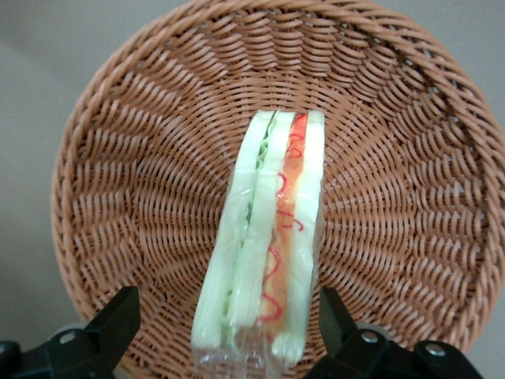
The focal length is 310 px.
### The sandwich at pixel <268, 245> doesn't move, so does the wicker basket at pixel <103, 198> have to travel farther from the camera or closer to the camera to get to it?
closer

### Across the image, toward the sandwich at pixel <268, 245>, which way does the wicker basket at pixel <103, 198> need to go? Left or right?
right

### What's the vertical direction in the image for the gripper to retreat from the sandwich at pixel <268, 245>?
down

